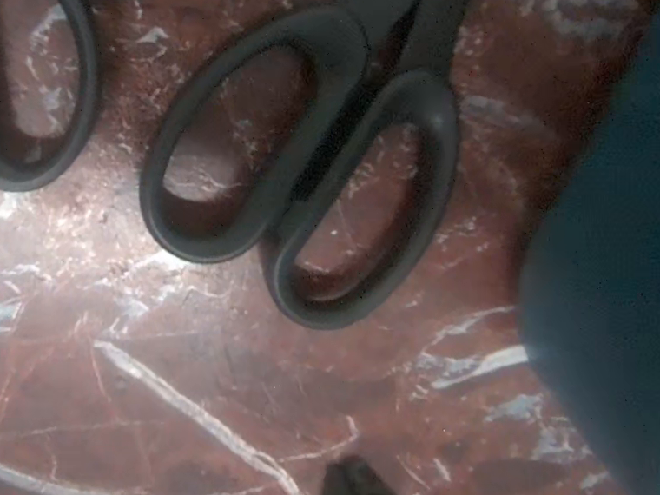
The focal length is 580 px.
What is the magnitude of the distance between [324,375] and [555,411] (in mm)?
72

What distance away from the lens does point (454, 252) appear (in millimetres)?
175

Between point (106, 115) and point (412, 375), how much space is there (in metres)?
0.113

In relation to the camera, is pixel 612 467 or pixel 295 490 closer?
pixel 612 467

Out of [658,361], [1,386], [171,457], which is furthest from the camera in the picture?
[171,457]

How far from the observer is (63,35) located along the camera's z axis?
0.118 metres

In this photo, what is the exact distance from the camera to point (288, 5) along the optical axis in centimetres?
13.3

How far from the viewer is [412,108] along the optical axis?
14.4cm

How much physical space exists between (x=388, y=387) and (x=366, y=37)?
97mm

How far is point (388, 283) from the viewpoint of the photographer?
16.1cm

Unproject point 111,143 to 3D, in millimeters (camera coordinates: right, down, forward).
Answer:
(-52, -23, 133)

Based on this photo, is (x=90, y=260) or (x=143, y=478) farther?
(x=143, y=478)

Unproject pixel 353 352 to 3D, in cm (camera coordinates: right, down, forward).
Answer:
(0.4, 2.6, 18.0)

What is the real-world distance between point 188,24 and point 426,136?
6.2 centimetres

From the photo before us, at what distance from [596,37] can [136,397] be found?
0.145 metres

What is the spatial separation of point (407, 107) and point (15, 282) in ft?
0.346

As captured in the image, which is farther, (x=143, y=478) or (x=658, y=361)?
(x=143, y=478)

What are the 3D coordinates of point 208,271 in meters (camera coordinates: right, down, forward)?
(-0.032, 0.006, 0.156)

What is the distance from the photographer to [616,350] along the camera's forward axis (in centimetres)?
13.9

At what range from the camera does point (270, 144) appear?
146 mm

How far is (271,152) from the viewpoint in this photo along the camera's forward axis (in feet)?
0.482

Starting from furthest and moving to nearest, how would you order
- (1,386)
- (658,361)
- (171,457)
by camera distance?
(171,457), (1,386), (658,361)

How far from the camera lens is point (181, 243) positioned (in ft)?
0.454
